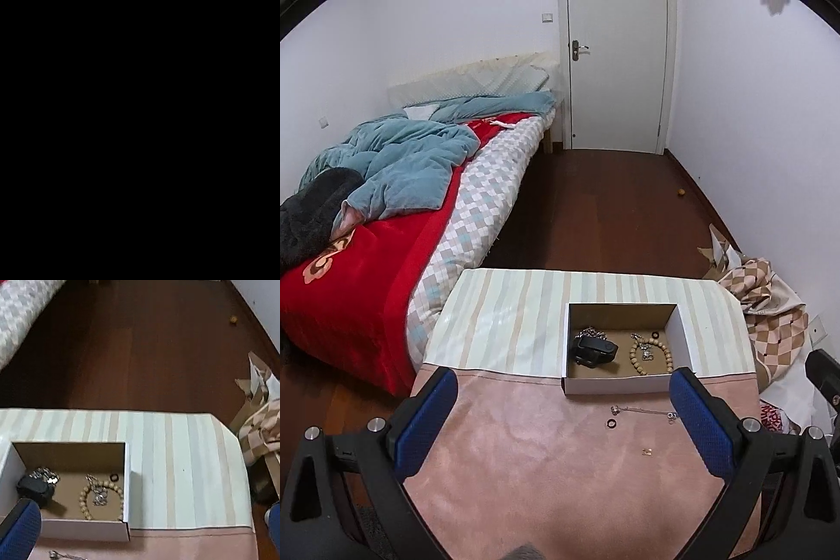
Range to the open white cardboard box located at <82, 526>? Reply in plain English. Close to 32.0 centimeters.
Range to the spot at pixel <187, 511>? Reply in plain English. Close to 38.9 centimeters.
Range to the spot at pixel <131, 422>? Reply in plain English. Close to 50.7 centimeters.
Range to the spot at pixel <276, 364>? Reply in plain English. Close to 130.5 centimeters.
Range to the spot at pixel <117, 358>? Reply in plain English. Close to 138.9 centimeters.
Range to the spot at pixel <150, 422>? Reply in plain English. Close to 50.6 centimeters.
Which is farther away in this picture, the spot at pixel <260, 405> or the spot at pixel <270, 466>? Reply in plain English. The spot at pixel <260, 405> sits farther back.
